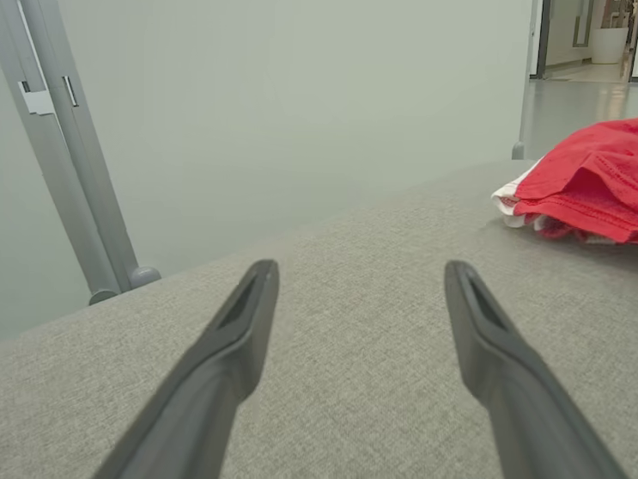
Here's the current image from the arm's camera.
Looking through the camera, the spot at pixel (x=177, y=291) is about 29.4cm away.
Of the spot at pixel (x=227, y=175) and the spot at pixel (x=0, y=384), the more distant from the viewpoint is the spot at pixel (x=227, y=175).
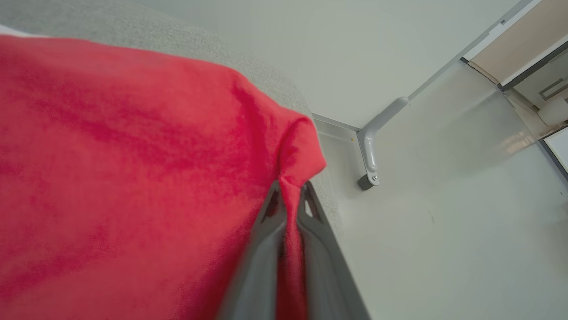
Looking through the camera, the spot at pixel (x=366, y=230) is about 77.1cm away.
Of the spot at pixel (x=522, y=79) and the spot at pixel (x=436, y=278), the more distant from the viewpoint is the spot at pixel (x=522, y=79).
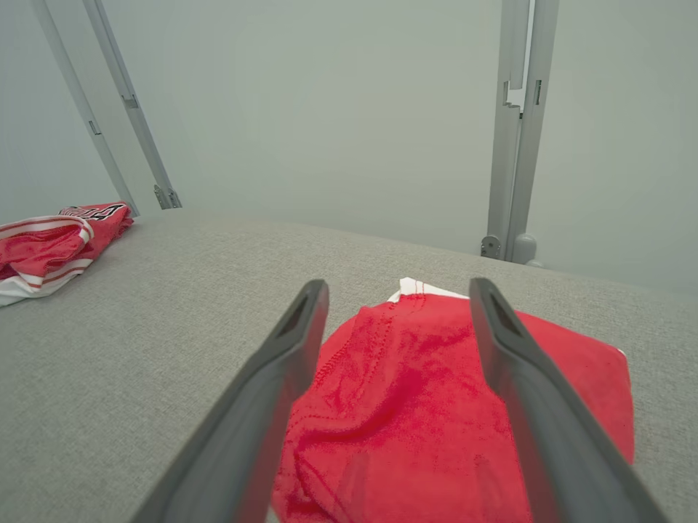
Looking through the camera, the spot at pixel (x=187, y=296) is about 36.6cm away.
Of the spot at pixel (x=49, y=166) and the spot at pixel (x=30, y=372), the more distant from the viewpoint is the spot at pixel (x=49, y=166).
